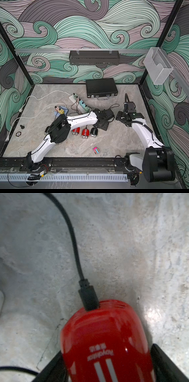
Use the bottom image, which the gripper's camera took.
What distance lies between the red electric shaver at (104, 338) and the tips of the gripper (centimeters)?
4.0 cm.
